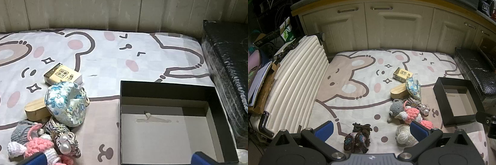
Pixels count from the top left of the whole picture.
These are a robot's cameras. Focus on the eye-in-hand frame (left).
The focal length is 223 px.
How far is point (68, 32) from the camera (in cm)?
64.6
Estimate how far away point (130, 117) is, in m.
0.458
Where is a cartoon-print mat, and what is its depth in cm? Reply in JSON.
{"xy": [116, 53], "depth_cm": 59.8}
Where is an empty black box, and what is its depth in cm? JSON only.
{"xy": [168, 127], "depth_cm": 44.7}
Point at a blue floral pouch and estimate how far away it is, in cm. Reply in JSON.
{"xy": [65, 102], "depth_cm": 40.3}
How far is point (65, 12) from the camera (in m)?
0.631
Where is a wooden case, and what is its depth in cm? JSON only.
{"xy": [35, 110], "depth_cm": 41.5}
